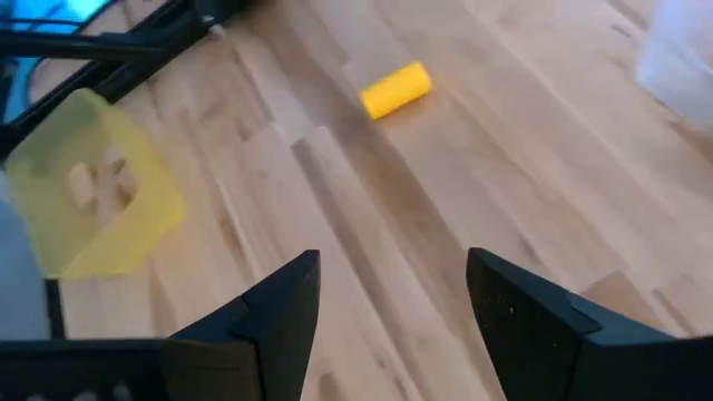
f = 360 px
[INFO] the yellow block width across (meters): 0.030
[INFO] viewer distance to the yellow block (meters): 0.329
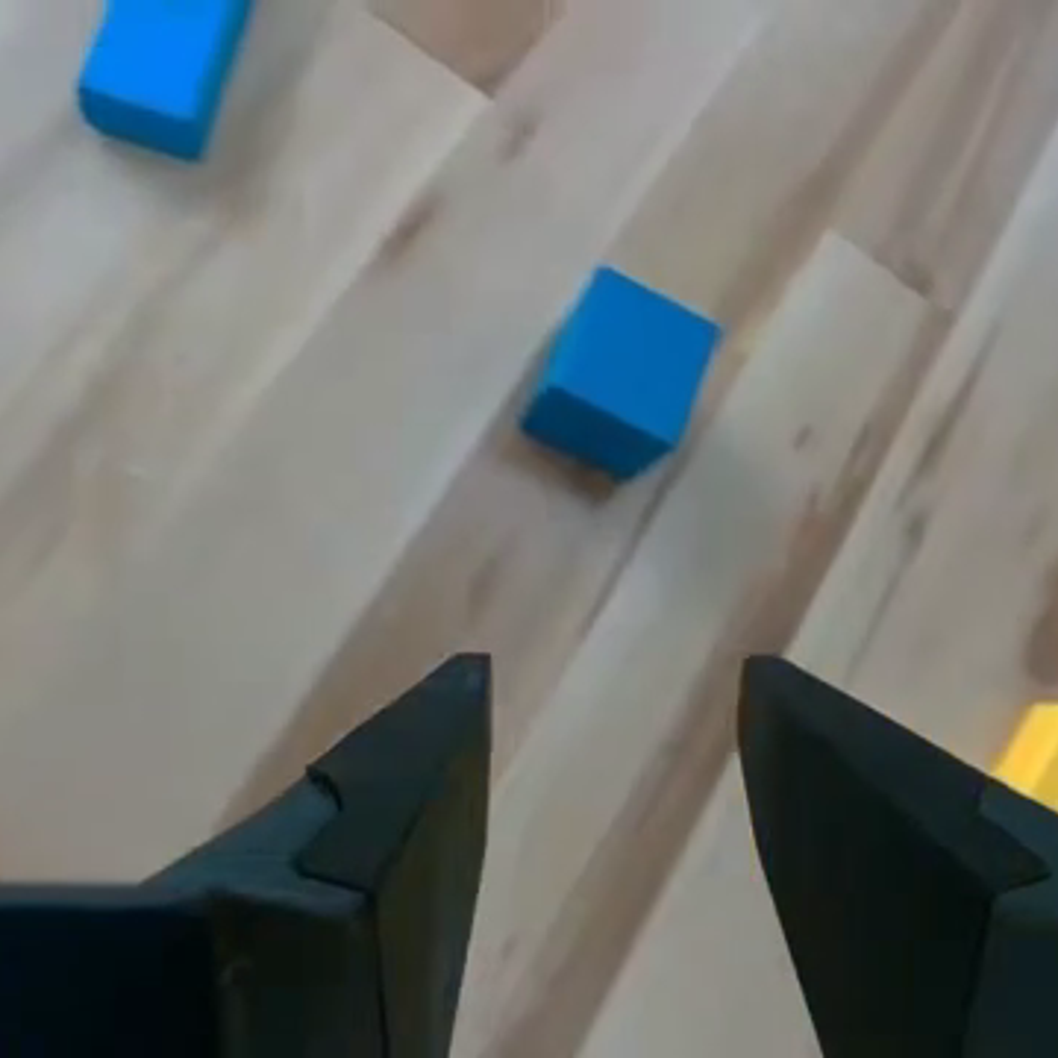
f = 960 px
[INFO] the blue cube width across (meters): 0.032
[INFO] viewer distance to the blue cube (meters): 0.197
